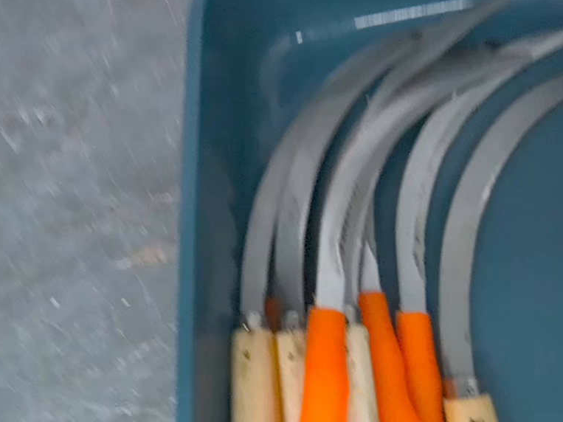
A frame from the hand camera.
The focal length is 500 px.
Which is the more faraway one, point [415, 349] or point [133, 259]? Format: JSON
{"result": "point [133, 259]"}
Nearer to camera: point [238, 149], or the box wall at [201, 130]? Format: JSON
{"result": "box wall at [201, 130]"}
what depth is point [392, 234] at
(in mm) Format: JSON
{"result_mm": 256}
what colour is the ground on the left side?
grey
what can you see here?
sickles with orange and wooden handles, a teal-blue bin, a grey floor
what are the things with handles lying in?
the curved blades are lying in a teal-blue plastic bin.
